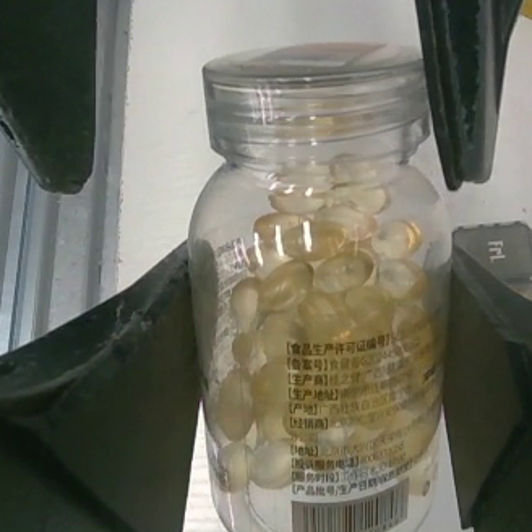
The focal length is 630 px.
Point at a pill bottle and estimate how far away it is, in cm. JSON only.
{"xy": [318, 244], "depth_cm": 10.4}
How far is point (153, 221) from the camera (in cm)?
36.5
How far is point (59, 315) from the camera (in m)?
0.355
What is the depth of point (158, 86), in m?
0.401
